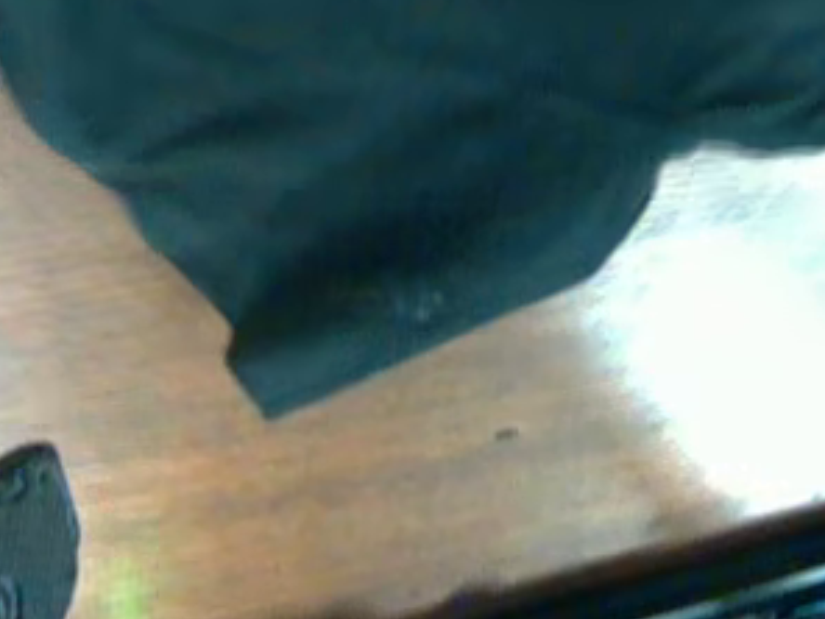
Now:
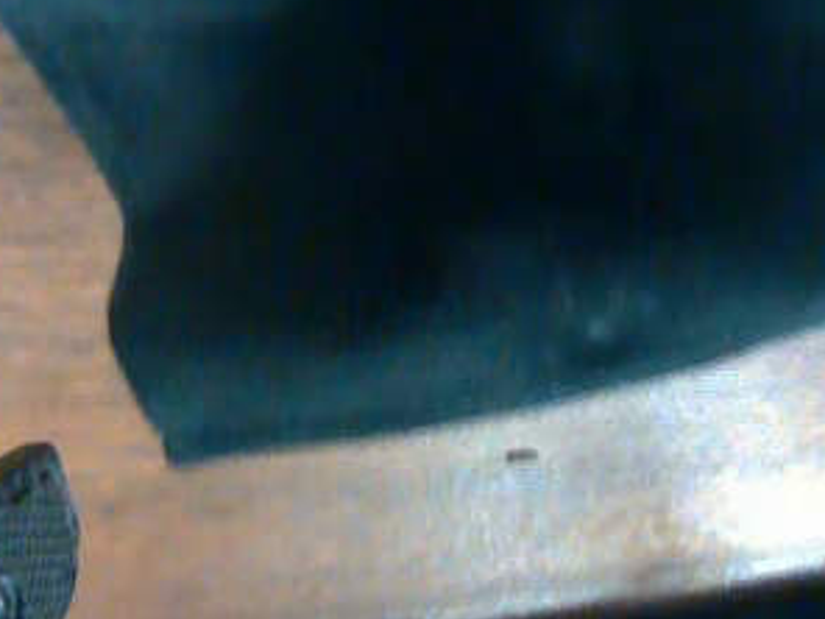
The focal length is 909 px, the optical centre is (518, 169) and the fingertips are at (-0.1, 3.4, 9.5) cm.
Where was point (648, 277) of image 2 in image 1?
[433, 283]
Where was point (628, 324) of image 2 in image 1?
[432, 309]
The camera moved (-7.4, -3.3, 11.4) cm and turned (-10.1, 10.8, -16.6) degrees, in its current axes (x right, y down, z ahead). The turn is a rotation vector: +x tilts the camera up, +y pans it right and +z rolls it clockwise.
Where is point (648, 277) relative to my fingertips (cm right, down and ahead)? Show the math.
In image 1: (433, 283)
Lens distortion: small
Without the rotation = (433, 283) rotated by (10.1, -10.8, 16.6) degrees = (251, 70)
Shift in x = 251 - 648 = -397 px
Pixels from centre = 251 - 518 = -267 px
Depth = (focal length × move right - pixels from centre × move ahead) / shift = (909 × (-7.4) - (-267) × 11.4) / (-397) = (-6726.6 - (-3043.8)) / (-397) = -3682.8 / (-397) = 9.3 cm
Right of the camera = (x - centre x) × depth / focal length = (648 - 518) × 9.3 / 909 = 1.3 cm
Down from the camera = (y - centre y) × depth / focal length = (277 - 169) × 9.3 / 909 = 1.1 cm
Offset = (right, down, depth) - fingertips = (1.3, 1.1, 9.3) - (-0.1, 3.4, 9.5) = (1.4, -2.3, -0.2) cm
Would closing now pinch that exact spot? no
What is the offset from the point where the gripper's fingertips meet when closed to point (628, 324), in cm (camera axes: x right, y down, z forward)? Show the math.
In image 1: (432, 309)
Lens distortion: small
Without the rotation = (432, 309) rotated by (10.1, -10.8, 16.6) degrees = (243, 95)
Shift in x = 243 - 628 = -385 px
Pixels from centre = 243 - 518 = -275 px
Depth = (focal length × move right - pixels from centre × move ahead) / shift = (909 × (-7.4) - (-275) × 11.4) / (-385) = (-6726.6 - (-3135)) / (-385) = -3591.6 / (-385) = 9.3 cm
Right of the camera = (x - centre x) × depth / focal length = (628 - 518) × 9.3 / 909 = 1.1 cm
Down from the camera = (y - centre y) × depth / focal length = (324 - 169) × 9.3 / 909 = 1.6 cm
Offset = (right, down, depth) - fingertips = (1.1, 1.6, 9.3) - (-0.1, 3.4, 9.5) = (1.2, -1.8, -0.2) cm
Would closing now pinch that exact spot? maybe
